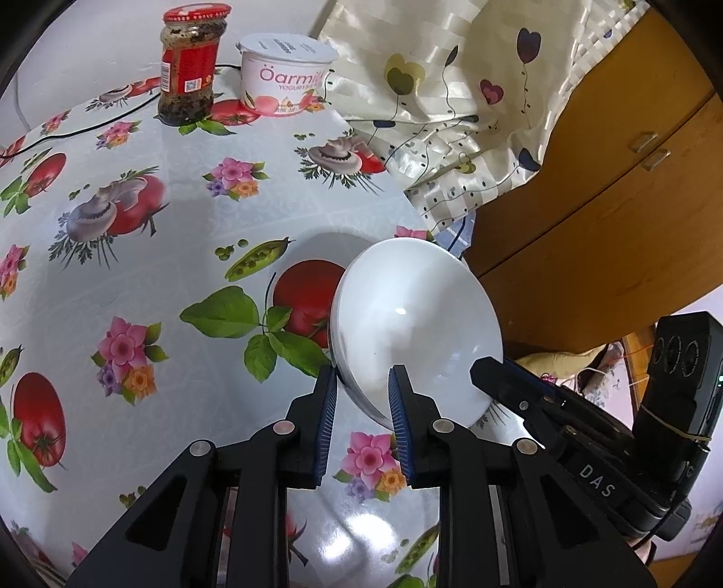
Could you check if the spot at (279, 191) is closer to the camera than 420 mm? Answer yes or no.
yes
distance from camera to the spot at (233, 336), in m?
~0.164 m
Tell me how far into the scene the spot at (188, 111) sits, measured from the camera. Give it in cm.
~19.2 cm
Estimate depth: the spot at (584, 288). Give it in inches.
~24.9 in
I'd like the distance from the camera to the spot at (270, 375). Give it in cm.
~16.4 cm
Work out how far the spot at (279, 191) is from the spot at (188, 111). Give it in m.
~0.149 m
